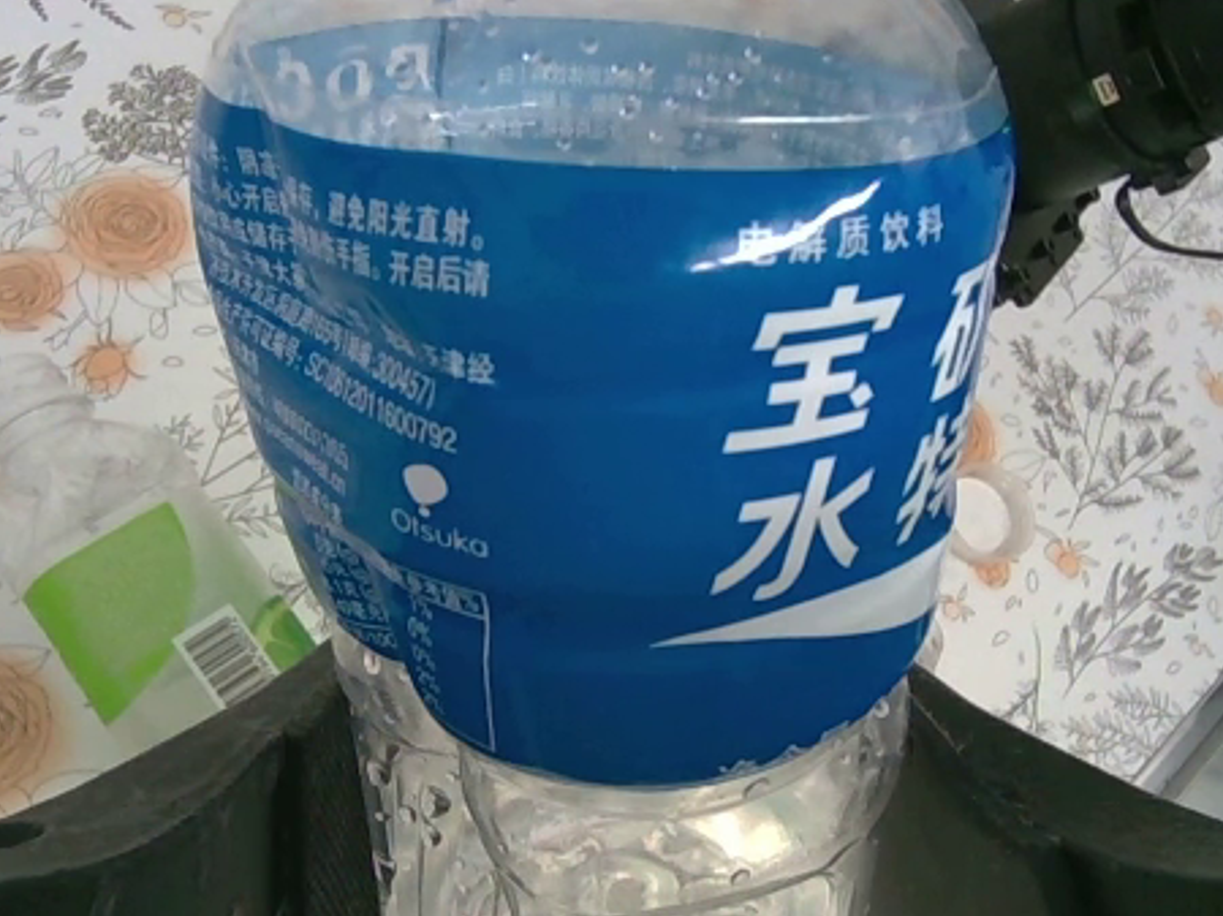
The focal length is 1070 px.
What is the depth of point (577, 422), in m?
0.065
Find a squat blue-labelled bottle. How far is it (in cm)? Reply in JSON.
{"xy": [596, 395], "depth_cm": 6.4}
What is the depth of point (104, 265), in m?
0.357
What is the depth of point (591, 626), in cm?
7.3
